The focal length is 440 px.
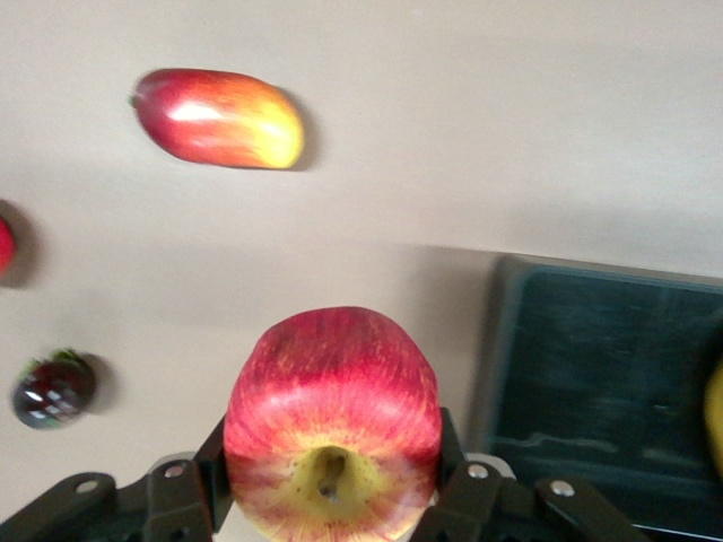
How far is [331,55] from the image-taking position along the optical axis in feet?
1.051

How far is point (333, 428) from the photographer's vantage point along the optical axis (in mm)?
112

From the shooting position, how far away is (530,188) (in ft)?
1.068

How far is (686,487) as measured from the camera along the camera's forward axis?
361 millimetres

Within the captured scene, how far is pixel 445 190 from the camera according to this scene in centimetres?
33.3

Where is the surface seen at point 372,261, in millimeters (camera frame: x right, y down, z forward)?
(6, -12, 351)

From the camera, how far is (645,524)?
0.372 m

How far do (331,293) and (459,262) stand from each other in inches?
4.15

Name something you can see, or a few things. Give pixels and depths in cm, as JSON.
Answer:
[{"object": "apple", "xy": [332, 424], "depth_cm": 11.1}]

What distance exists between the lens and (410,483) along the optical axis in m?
0.119

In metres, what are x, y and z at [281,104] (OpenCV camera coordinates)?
(-0.057, -0.117, 0.298)

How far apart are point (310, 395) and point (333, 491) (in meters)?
0.034

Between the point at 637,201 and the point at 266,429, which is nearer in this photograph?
the point at 266,429

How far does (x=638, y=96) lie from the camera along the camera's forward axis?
11.98 inches

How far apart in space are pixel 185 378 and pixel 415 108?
301 millimetres

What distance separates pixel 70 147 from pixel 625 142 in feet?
1.418

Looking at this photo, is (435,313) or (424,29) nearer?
(424,29)

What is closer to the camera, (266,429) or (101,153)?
(266,429)
